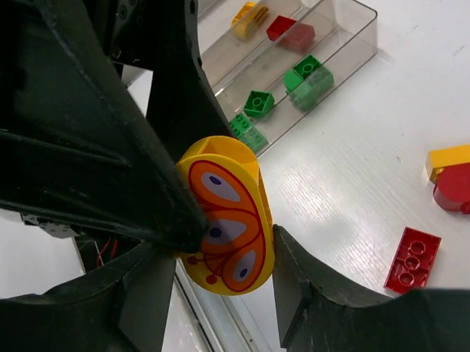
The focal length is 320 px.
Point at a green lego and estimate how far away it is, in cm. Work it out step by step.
Position in the image: (259, 102)
Opposite edges: (254, 117), (264, 92)
Span in the image = √((264 - 254)² + (117 - 92)²) = 27 px
Actual span ≈ 3.9 cm
Distance from the camera = focal length · actual span / span in the image = 320 · 3.9 / 27 = 46.2 cm
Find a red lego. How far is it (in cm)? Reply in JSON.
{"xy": [411, 266], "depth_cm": 30.0}
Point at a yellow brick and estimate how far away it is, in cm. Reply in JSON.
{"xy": [441, 158], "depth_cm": 30.8}
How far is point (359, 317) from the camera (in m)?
0.043
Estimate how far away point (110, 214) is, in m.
0.111
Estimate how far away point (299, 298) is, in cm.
7.8
